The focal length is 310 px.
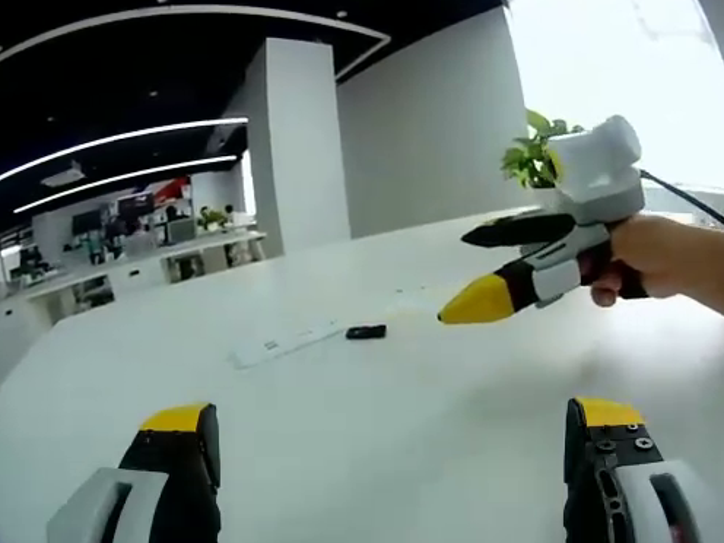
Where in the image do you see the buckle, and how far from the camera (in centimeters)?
[365, 332], 32.0 centimeters

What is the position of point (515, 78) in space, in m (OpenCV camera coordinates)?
(1.174, -1.515, 1.846)

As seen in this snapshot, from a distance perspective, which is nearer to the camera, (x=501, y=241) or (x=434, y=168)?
(x=501, y=241)

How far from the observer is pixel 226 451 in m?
0.168

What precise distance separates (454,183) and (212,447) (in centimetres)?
276.8

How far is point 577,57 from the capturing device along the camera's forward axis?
56.45 inches

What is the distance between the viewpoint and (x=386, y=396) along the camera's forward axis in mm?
219

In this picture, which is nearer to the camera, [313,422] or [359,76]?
[313,422]

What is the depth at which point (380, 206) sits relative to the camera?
3.379 m

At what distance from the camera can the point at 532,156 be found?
0.773 meters

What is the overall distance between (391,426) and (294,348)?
16.1cm

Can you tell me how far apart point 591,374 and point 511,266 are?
0.375ft

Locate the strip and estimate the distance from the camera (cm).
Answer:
(288, 339), 33.7 cm

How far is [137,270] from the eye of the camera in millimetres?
1658

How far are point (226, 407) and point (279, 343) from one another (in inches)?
4.60

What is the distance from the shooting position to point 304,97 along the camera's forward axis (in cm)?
240.0

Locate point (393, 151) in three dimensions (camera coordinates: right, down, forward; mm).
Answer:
(312, -1245, 3023)

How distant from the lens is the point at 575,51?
1.421m

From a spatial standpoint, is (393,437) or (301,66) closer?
(393,437)

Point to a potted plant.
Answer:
(532, 152)
